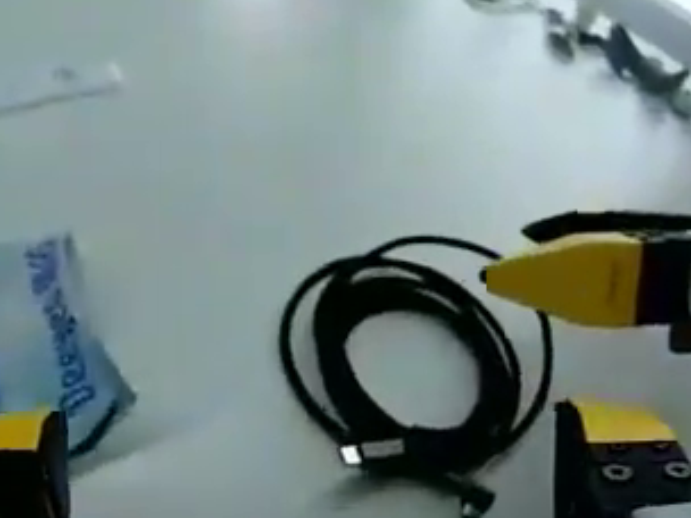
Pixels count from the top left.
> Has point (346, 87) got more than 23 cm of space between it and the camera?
Yep
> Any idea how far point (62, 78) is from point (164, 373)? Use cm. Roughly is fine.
Best guess: 26 cm.
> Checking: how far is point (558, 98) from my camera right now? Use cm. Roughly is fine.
That's 52 cm.
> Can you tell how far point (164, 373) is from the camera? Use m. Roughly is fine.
I'd estimate 0.18 m.
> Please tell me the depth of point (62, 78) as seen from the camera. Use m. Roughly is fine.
It's roughly 0.30 m from the lens.
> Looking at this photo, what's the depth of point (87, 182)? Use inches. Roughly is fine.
Approximately 9 in.
